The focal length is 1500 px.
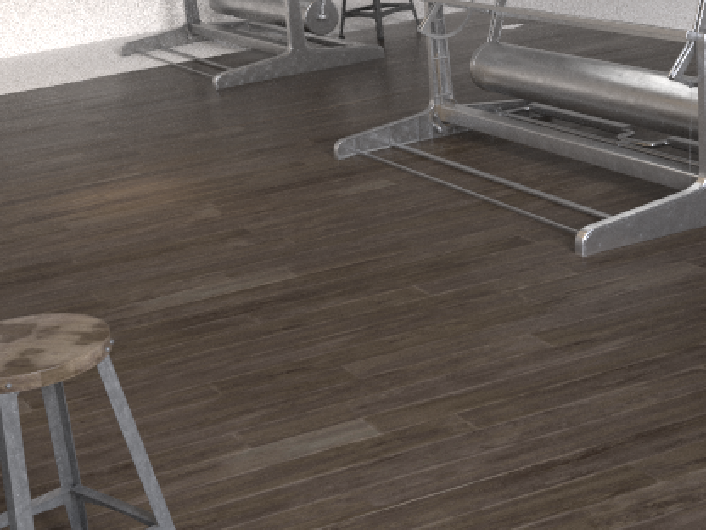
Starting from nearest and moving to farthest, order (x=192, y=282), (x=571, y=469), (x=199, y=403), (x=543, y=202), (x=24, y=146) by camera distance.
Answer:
(x=571, y=469), (x=199, y=403), (x=192, y=282), (x=543, y=202), (x=24, y=146)

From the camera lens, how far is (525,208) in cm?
497

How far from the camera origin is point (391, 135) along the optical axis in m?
6.01

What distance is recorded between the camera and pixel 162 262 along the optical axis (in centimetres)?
482

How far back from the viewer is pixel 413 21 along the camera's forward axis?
30.6 ft

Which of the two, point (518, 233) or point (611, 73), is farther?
point (611, 73)

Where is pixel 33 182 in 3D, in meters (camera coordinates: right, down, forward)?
(-1.32, -0.34, 6.13)

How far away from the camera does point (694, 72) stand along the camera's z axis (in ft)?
22.3

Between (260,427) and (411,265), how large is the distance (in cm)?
118

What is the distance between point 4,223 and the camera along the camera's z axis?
553 centimetres

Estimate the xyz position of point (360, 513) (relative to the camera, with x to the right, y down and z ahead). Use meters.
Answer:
(0.01, 0.49, 2.99)

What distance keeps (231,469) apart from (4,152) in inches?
155

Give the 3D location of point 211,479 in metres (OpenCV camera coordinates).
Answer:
(-0.30, 0.46, 3.20)

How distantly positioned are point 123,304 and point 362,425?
1.27 m

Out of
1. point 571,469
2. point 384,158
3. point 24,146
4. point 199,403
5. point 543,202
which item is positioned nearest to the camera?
point 571,469

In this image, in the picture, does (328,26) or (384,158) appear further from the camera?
(328,26)

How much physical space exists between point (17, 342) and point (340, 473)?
863mm

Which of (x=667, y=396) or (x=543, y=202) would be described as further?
(x=543, y=202)

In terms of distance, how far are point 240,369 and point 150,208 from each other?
1.82 metres

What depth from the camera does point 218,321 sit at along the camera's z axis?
419 centimetres

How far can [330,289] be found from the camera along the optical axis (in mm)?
4366

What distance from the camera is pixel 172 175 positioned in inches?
236

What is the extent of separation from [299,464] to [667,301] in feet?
4.06
